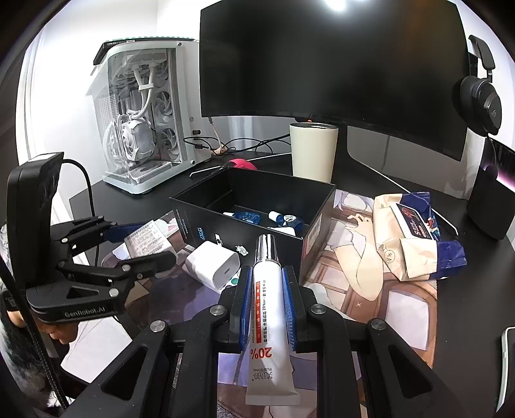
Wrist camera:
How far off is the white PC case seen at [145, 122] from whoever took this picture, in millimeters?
402 millimeters

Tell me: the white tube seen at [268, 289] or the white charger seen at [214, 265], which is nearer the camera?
The white tube

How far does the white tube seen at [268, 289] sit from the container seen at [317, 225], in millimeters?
98 millimeters

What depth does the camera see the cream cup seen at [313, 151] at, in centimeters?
29.5 centimeters

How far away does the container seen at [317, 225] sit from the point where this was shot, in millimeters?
182 millimeters

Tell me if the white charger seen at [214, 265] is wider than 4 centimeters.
Yes

